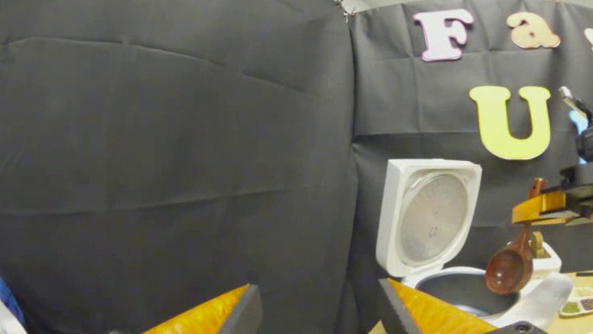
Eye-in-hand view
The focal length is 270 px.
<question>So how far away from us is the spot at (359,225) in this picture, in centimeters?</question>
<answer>approx. 112.3 cm</answer>
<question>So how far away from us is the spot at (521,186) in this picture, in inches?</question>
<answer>approx. 27.6 in</answer>
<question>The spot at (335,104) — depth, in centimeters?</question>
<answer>approx. 112.7 cm</answer>
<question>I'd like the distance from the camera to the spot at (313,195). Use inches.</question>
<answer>approx. 39.6 in</answer>
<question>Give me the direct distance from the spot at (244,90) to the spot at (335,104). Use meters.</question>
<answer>approx. 0.487 m</answer>
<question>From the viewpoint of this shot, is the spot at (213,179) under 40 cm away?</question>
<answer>no</answer>
